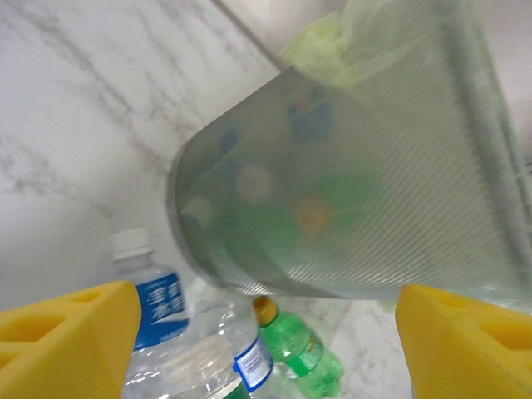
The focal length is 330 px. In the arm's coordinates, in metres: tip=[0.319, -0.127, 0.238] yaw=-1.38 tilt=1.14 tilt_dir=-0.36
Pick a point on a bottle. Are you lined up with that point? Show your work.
Bottle: pixel (294, 345)
Going straight down, the gripper lands at: (36, 308)
Error right in the picture ≈ 0.240 m
Error up in the picture ≈ -0.029 m
Picture right, in the arm's axes = (cos(yaw), sin(yaw)) = (cos(-1.38), sin(-1.38)) = (0.190, -0.982)
Picture up, in the arm's axes = (-sin(yaw), cos(yaw)) = (0.982, 0.190)
Move = error right × picture right + error up × picture up = 0.240 × (0.190, -0.982) + (-0.029) × (0.982, 0.190) = (0.017, -0.241) m
New position = tip + move = (0.319, -0.127) + (0.017, -0.241) = (0.336, -0.368) m
Distance to move = √(0.017² + (-0.241)²) = 0.242 m
Lined up (within 0.02 m)? 0.242 ≥ 0.02, so no
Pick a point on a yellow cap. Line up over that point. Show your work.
Yellow cap: pixel (264, 307)
Going straight down, the gripper lands at: (36, 308)
Error right in the picture ≈ 0.204 m
Error up in the picture ≈ 0.010 m
Picture right, in the arm's axes = (cos(yaw), sin(yaw)) = (cos(-1.38), sin(-1.38)) = (0.190, -0.982)
Picture up, in the arm's axes = (-sin(yaw), cos(yaw)) = (0.982, 0.190)
Move = error right × picture right + error up × picture up = 0.204 × (0.190, -0.982) + 0.010 × (0.982, 0.190) = (0.049, -0.198) m
New position = tip + move = (0.319, -0.127) + (0.049, -0.198) = (0.368, -0.325) m
Distance to move = √(0.049² + (-0.198)²) = 0.204 m
Lined up before moving (within 0.02 m)? 0.204 ≥ 0.02, so no
